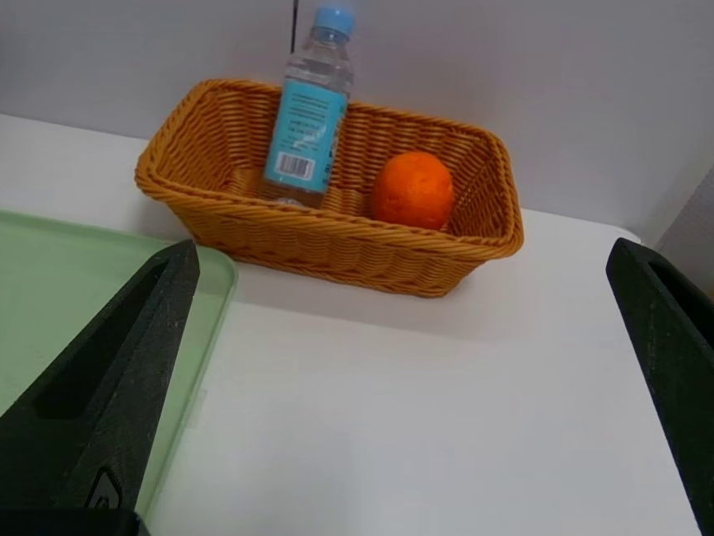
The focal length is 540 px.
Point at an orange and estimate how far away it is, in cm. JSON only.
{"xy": [414, 182], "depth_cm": 45.0}
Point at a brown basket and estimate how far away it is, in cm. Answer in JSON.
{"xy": [203, 162], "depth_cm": 49.0}
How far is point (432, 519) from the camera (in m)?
0.33
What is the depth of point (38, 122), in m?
0.58
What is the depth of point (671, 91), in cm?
50.0
